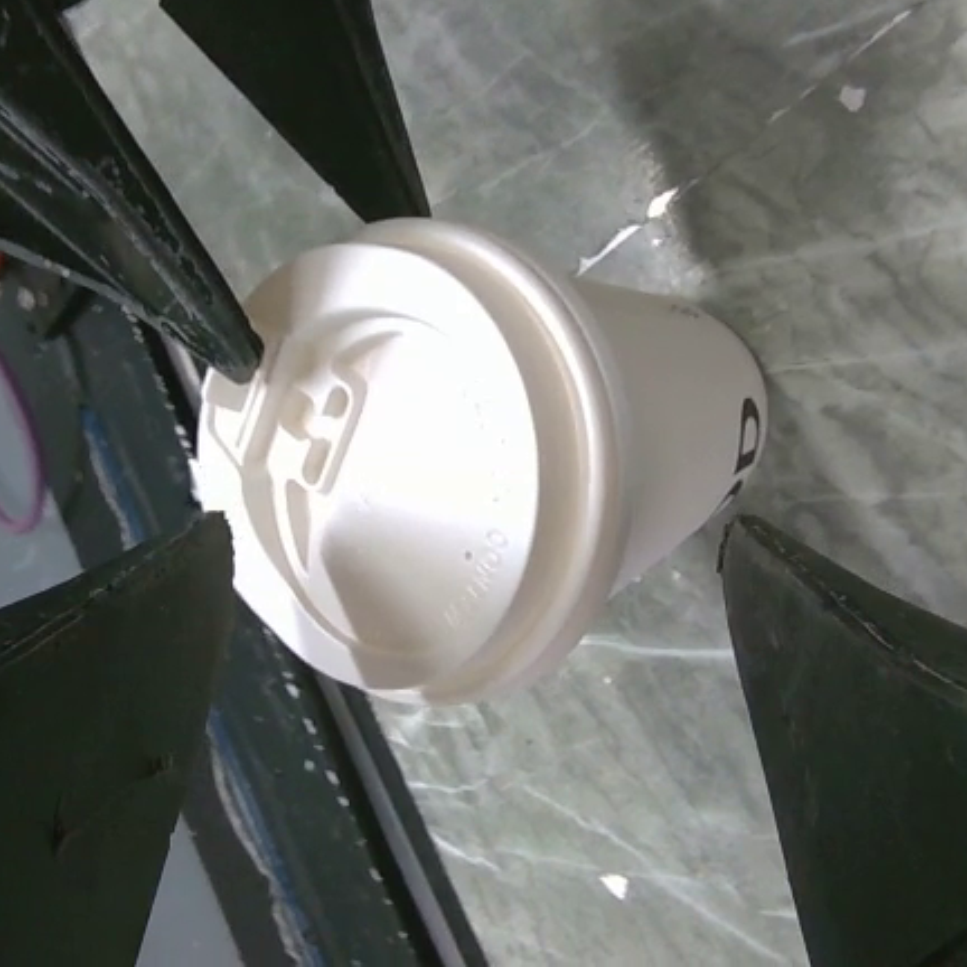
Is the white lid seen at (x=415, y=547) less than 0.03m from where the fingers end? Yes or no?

yes

